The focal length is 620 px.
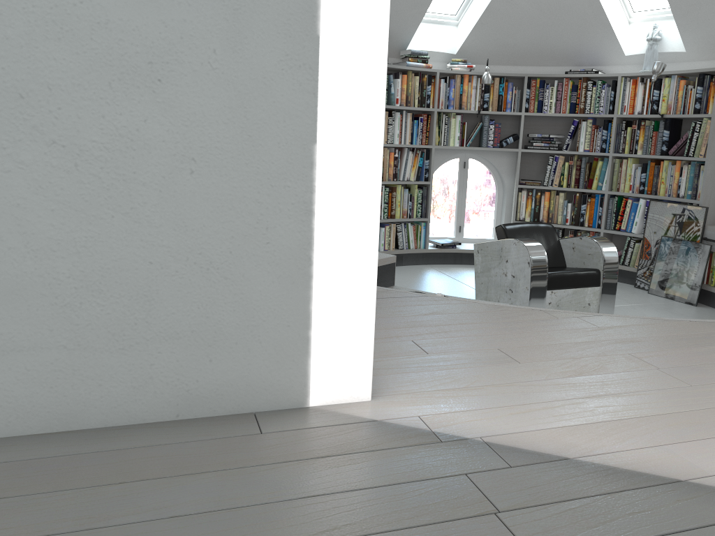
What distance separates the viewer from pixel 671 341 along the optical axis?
2.13m

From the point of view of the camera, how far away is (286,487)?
1160 millimetres

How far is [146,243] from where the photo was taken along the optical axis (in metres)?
1.32

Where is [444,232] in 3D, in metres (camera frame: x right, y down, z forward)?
(4.71, -0.91, 33.56)

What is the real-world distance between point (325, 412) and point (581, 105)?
5681 mm

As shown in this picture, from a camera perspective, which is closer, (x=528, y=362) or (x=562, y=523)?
(x=562, y=523)

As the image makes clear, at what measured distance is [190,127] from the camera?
4.28 feet

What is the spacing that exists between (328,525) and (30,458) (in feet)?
2.04

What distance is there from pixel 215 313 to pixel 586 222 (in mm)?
5755

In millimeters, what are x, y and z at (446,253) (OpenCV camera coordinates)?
(973, 46, 6762)

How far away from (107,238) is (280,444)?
1.86 ft

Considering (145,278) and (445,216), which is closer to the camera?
(145,278)

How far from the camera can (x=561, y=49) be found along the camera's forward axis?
252 inches

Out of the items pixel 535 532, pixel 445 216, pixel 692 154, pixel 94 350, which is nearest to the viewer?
pixel 535 532

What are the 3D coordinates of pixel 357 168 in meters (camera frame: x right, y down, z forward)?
(0.00, -0.19, 1.43)

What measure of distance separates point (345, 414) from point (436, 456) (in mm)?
267

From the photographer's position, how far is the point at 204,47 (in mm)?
1284

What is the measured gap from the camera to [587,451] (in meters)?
1.34

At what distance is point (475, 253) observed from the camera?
495 cm

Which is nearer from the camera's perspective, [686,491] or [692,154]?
[686,491]

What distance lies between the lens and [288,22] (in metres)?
1.33

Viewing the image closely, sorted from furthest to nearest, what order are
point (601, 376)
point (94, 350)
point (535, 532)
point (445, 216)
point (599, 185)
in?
point (445, 216), point (599, 185), point (601, 376), point (94, 350), point (535, 532)

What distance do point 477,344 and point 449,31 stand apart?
207 inches
